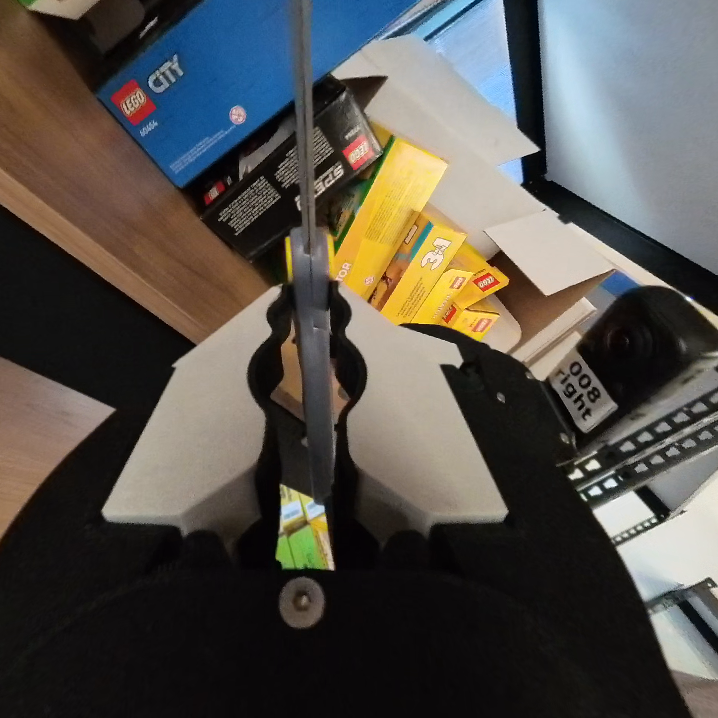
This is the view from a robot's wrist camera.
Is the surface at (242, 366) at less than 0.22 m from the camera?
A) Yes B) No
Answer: A) Yes
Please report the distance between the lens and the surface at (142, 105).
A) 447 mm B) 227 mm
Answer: B) 227 mm
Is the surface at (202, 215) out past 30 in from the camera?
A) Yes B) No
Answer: B) No
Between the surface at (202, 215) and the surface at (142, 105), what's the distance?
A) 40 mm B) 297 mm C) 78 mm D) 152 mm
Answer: C) 78 mm
